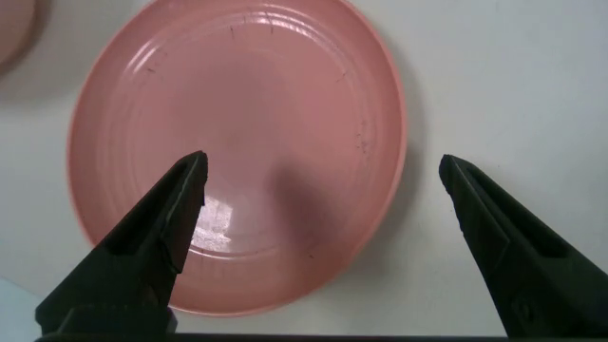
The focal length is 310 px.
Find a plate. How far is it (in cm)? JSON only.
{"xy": [237, 151], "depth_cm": 18.7}
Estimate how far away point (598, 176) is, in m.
0.158
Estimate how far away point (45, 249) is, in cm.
19.1
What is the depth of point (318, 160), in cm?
17.7
